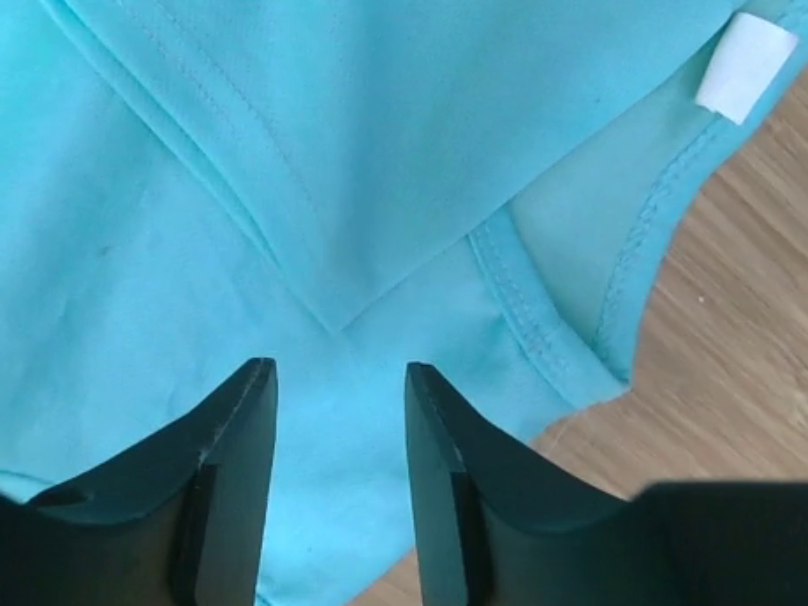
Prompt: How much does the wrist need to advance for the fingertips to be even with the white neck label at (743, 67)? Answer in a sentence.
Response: For the fingertips to be even with the white neck label at (743, 67), the arm must advance 81 mm.

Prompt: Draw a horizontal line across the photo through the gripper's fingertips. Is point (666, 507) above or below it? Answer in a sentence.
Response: In the photo, point (666, 507) is below the gripper's fingertips.

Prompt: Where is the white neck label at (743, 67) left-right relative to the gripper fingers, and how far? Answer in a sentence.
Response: I need to move sideways to line up with the white neck label at (743, 67), and the move is 107 mm to the right.

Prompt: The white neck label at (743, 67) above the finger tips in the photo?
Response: Yes.

